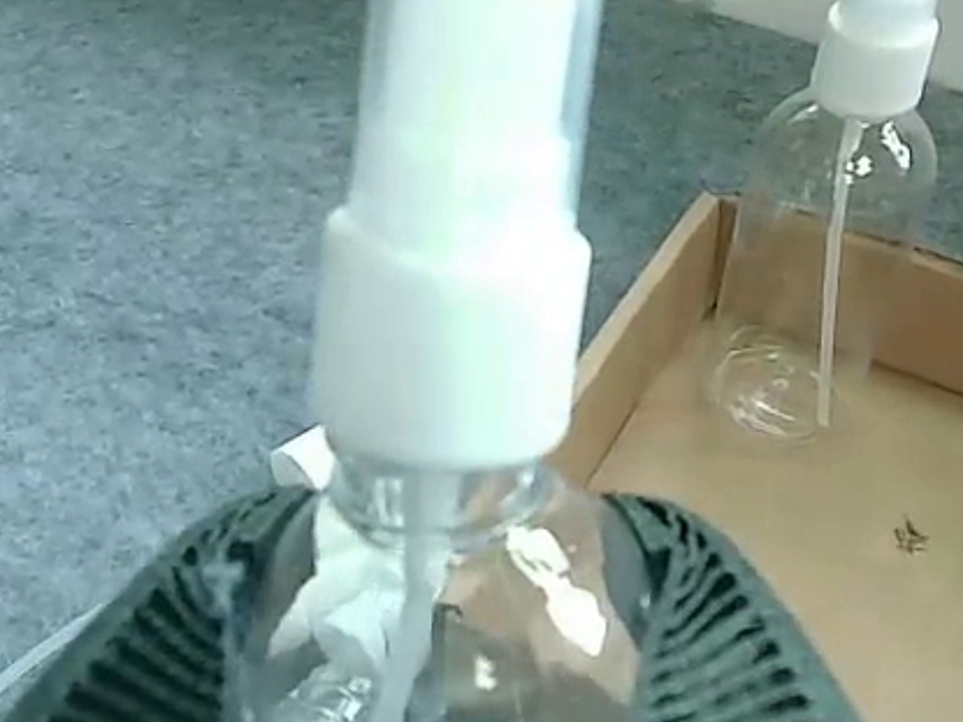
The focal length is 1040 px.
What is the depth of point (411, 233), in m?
0.077
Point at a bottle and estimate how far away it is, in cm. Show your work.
Location: (843, 177)
Endpoints: (759, 131), (931, 189)
Size in pixels = sqrt((931 - 759)**2 + (189 - 131)**2) = 182 px
True size ~ 4.0 cm
Distance = focal length * true size / size in pixels = 1040 * 4.0 / 182 = 22.9 cm
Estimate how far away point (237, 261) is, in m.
0.337
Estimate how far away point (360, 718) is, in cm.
9.5
